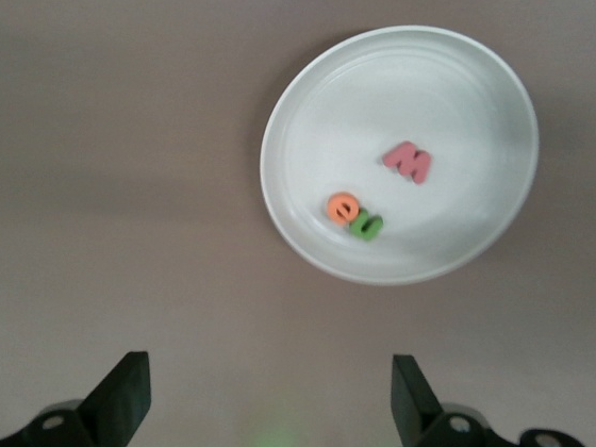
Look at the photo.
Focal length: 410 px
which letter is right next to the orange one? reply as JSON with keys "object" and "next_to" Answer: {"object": "green letter", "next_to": "orange letter"}
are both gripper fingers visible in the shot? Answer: Yes, both black fingers show along the bottom edge.
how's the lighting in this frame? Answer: It's fairly dim and soft, with a faint green glow near the bottom.
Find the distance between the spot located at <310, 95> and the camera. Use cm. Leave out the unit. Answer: 28.7
